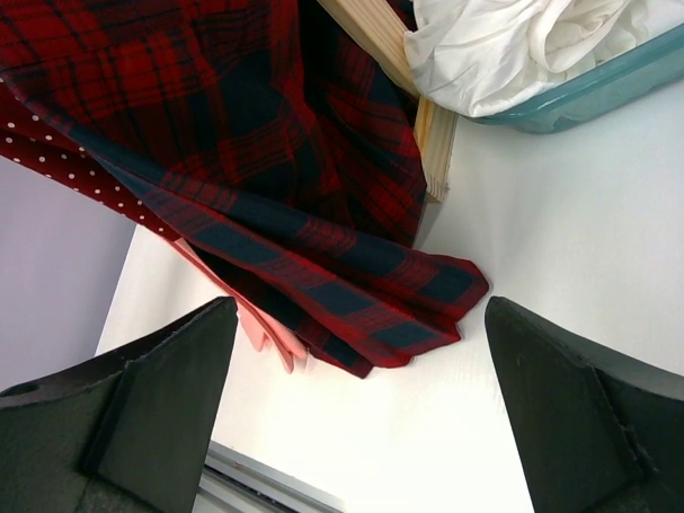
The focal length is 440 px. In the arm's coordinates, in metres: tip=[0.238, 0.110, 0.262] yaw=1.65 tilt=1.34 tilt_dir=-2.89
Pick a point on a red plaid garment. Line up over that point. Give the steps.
Red plaid garment: pixel (224, 108)
Where the gripper would land: (555, 379)
Gap right in the image ≈ -0.105 m
Gap up in the image ≈ 0.141 m
Image right, in the arm's axes = (cos(yaw), sin(yaw)) = (cos(1.65), sin(1.65)) = (-0.079, 0.997)
Image up, in the arm's axes = (-sin(yaw), cos(yaw)) = (-0.997, -0.079)
Move = gap right · image right + gap up · image up = -0.105 · (-0.079, 0.997) + 0.141 · (-0.997, -0.079) = (-0.132, -0.116) m
New position = tip + move = (0.238, 0.110) + (-0.132, -0.116) = (0.106, -0.006) m
Length of the move = √((-0.132)² + (-0.116)²) = 0.176 m
Already lined up (within 0.02 m)? 0.176 ≥ 0.02, so no
